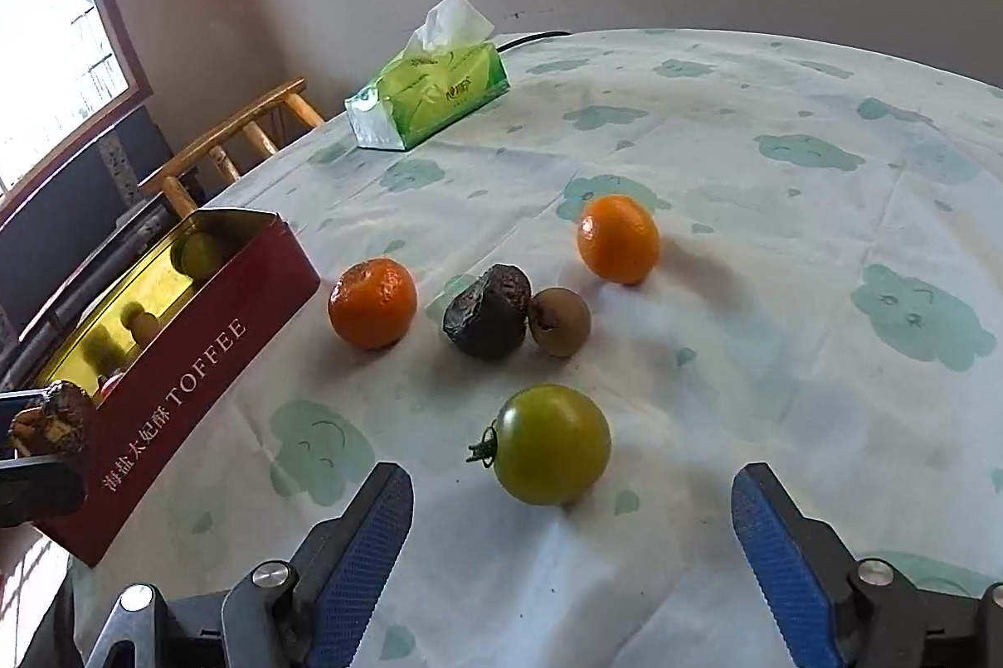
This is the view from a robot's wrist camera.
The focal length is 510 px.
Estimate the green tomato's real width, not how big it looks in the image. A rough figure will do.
My estimate is 34 millimetres.

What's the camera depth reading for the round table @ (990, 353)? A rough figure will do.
Roughly 147 millimetres from the viewpoint.

